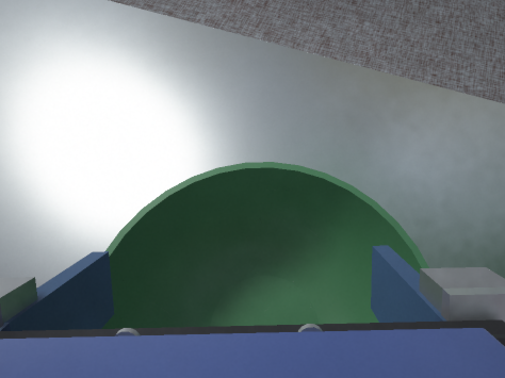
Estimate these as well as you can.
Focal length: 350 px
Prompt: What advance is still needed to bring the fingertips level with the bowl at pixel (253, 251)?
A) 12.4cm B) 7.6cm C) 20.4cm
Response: B

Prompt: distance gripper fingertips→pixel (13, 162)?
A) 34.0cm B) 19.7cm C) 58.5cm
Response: B

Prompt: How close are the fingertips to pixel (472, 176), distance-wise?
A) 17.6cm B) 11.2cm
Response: A

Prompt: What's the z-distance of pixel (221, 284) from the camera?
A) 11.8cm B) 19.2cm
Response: B

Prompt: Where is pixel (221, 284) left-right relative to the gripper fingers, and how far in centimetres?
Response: Left by 1.7cm.

